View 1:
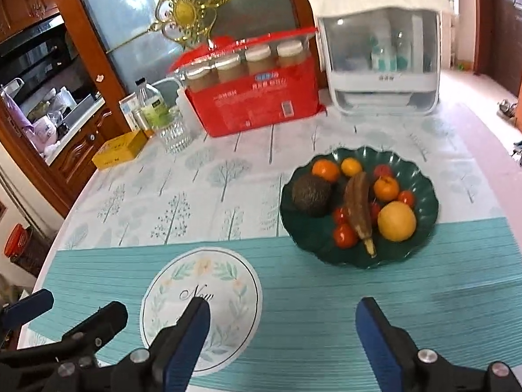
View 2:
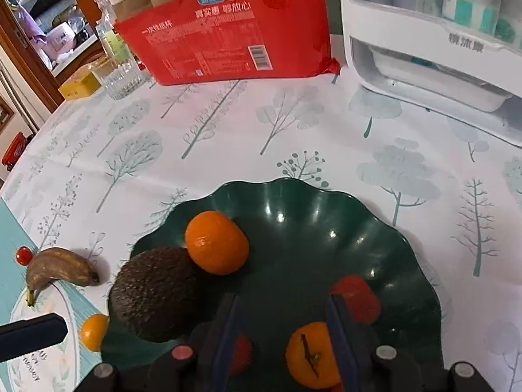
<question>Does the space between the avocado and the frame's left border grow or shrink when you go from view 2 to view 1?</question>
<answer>grow</answer>
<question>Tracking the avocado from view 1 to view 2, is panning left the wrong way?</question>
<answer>no</answer>
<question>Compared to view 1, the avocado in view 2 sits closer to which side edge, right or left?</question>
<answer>left</answer>
